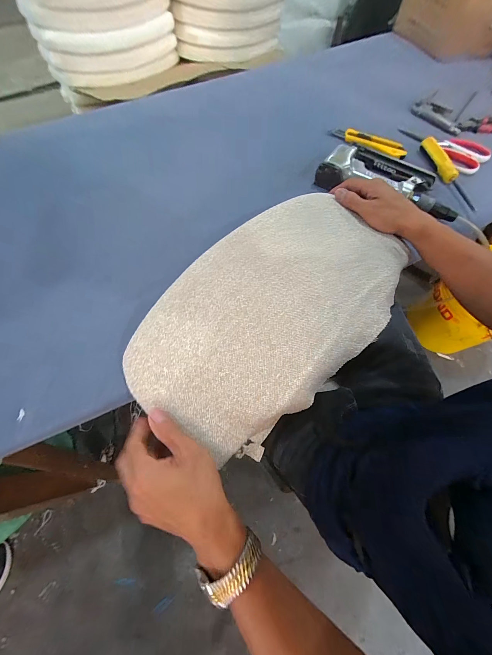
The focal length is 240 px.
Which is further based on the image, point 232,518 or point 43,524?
point 43,524

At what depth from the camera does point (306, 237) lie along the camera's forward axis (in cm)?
34.4

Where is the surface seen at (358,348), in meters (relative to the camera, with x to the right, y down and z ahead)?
(0.136, 0.025, 0.294)

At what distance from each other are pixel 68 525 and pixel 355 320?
114.6cm

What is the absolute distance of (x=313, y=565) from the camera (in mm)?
815

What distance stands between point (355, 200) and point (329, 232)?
72 mm

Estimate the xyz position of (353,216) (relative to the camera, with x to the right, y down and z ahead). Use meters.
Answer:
(0.167, -0.171, 0.375)

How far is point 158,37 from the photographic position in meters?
0.75

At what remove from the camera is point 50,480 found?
24.81 inches

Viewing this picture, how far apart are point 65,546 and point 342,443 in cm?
101.4

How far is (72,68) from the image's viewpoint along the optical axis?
78.5 centimetres

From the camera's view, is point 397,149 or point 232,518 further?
point 397,149

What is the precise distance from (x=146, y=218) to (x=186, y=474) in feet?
2.20

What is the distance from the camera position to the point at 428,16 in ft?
2.07

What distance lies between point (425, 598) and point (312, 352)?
259 millimetres

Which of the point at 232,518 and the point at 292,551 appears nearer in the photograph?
the point at 232,518

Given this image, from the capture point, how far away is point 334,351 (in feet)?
0.93

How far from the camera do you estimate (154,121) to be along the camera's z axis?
0.69 metres

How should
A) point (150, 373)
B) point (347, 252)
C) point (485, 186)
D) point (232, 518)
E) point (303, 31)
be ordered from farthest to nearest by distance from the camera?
1. point (303, 31)
2. point (485, 186)
3. point (347, 252)
4. point (150, 373)
5. point (232, 518)

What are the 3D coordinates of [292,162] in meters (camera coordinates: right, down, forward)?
(0.170, -0.608, 0.890)

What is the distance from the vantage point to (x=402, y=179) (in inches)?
18.20

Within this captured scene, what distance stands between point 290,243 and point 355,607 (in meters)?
1.12

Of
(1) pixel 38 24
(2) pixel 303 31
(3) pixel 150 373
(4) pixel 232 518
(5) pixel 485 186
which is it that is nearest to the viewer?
(4) pixel 232 518
